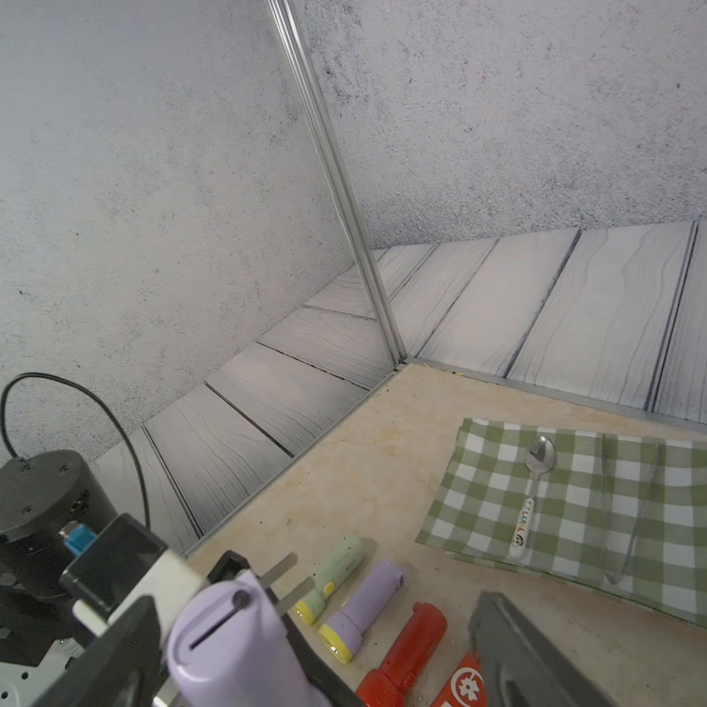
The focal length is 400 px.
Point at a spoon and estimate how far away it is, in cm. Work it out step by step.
Pixel: (542, 452)
Edges: (520, 553), (545, 437)
Apparent size = √((545 - 520)² + (553 - 437)²) = 119 px
Physical size ≈ 15.6 cm
Distance from the camera = focal length · physical size / apparent size = 400 · 15.6 / 119 = 52.4 cm
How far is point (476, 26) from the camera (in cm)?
49.3
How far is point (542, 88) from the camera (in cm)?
47.3
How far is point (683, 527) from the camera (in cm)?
41.4
